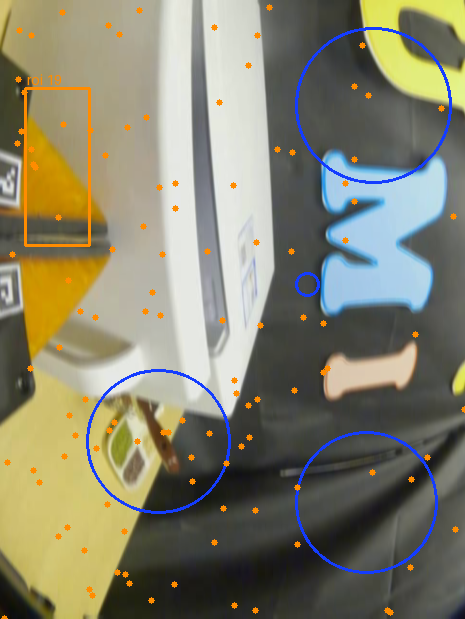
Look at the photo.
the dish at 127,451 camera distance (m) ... 0.506
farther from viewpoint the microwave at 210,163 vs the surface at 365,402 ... surface at 365,402
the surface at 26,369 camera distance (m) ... 0.072
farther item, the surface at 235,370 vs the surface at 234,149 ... surface at 235,370
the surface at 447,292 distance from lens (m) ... 0.604
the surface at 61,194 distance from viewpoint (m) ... 0.095
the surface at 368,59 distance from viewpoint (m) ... 0.348
